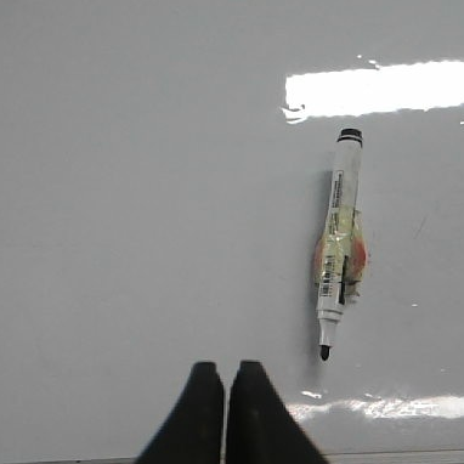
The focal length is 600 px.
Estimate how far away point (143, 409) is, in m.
0.329
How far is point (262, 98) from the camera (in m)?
0.401
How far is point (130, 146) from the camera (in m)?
0.390
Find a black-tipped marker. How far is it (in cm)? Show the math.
Pixel: (339, 244)
Opposite edges: (325, 360), (348, 129)
Span in pixels = sqrt((348 - 325)^2 + (360 - 129)^2) = 232 px
Physical span: about 14.1 cm
Distance = focal length * physical span / span in pixels = 600 * 14.1 / 232 = 36.5 cm
